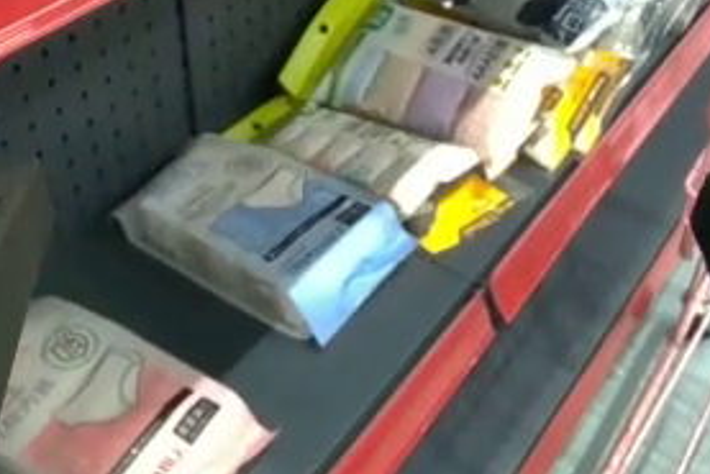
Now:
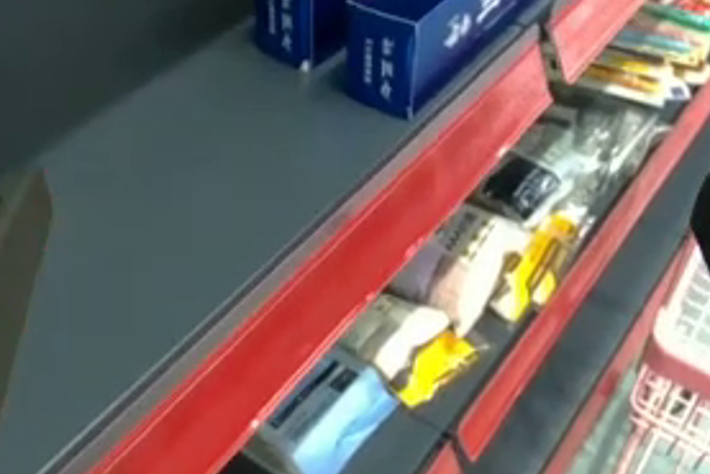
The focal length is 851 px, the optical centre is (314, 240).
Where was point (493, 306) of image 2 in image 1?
[528, 151]
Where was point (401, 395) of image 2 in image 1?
[421, 240]
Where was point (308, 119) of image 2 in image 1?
out of view
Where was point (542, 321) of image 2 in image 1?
[584, 173]
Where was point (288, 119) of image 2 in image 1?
out of view
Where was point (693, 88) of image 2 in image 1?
out of view
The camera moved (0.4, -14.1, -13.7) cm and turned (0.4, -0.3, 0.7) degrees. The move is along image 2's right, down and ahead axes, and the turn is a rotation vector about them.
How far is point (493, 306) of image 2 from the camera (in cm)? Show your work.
In image 1: (528, 151)
Lens distortion: small
Without the rotation = (528, 151) rotated by (-0.4, 0.3, -0.7) degrees = (532, 154)
Disparity in y = 154 - 306 = -152 px
Pixels from centre = 154 - 240 = -86 px
Depth = (focal length × move down - pixels from centre × move ahead) / disparity = (851 × (-14.1) - (-86) × (-13.7)) / (-152) = (-11999.1 - 1178.2) / (-152) = -13177.3 / (-152) = 86.7 cm
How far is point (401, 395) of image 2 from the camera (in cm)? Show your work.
In image 1: (421, 240)
Lens distortion: small
Without the rotation = (421, 240) rotated by (-0.4, 0.3, -0.7) degrees = (426, 245)
Disparity in y = 245 - 395 = -150 px
Pixels from centre = 245 - 240 = 5 px
Depth = (focal length × move down - pixels from centre × move ahead) / disparity = (851 × (-14.1) - 5 × (-13.7)) / (-150) = (-11999.1 - (-68.5)) / (-150) = -11930.6 / (-150) = 79.5 cm
